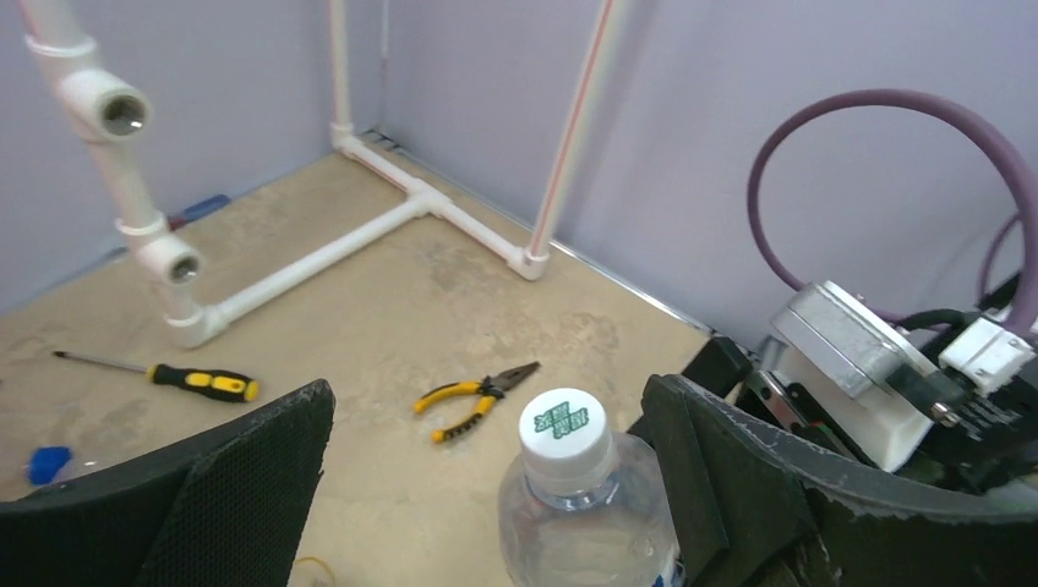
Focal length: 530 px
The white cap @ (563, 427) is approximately 3 centimetres in width.
